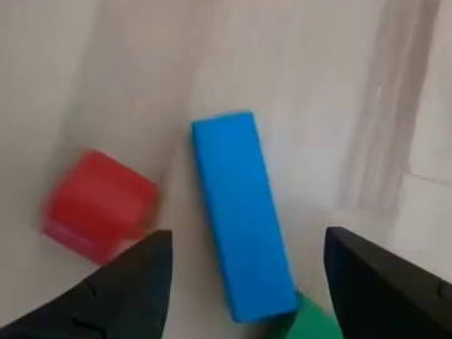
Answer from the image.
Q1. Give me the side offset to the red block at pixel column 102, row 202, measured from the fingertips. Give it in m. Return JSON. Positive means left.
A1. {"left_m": 0.047}

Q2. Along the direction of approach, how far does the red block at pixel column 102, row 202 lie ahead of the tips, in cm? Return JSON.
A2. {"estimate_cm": 2.9}

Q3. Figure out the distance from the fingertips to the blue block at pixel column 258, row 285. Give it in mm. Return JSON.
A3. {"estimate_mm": 40}

